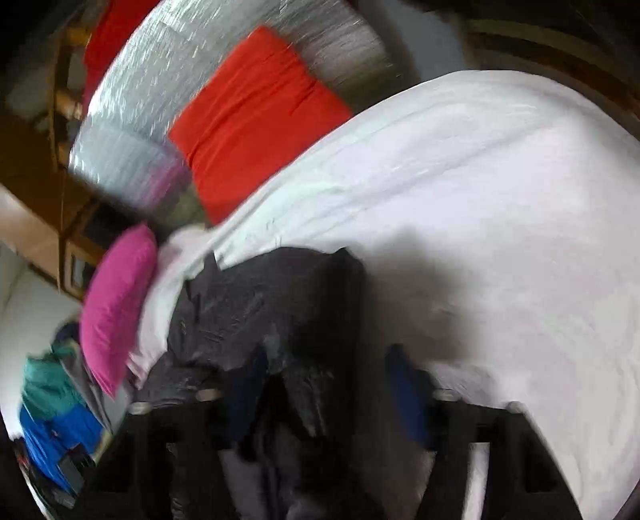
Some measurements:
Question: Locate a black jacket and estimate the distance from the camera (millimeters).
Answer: 256,303, 217 mm

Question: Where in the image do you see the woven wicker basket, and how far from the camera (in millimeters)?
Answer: I can't spot any woven wicker basket.

